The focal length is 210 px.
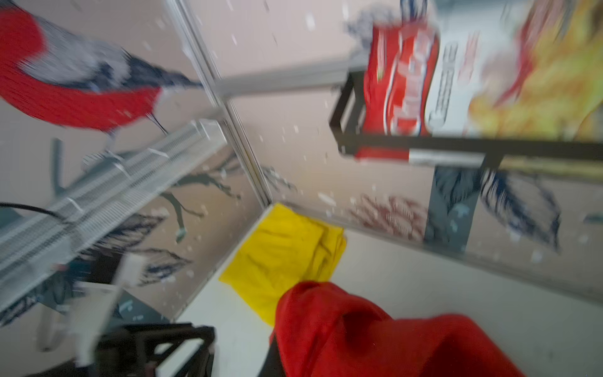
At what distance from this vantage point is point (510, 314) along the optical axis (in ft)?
1.301

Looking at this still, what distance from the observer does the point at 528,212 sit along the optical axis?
15.79 inches

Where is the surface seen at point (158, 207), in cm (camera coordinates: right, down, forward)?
(-36.6, 5.4, 54.6)

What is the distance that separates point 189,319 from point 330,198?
49.3 centimetres

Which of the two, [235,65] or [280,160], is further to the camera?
[280,160]

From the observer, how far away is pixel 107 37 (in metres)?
0.420

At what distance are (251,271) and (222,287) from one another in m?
0.113

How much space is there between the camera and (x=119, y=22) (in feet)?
1.413

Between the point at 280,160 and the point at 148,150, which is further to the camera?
the point at 280,160

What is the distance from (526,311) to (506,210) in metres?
0.176

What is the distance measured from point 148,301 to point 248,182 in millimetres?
427

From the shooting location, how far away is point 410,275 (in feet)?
1.617

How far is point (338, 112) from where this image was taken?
33.4 centimetres

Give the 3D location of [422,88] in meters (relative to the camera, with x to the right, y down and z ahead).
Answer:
(0.154, -0.115, 0.266)

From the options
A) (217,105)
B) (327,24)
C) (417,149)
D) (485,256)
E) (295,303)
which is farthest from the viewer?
(217,105)

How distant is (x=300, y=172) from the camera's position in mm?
672

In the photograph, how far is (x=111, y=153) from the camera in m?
0.451
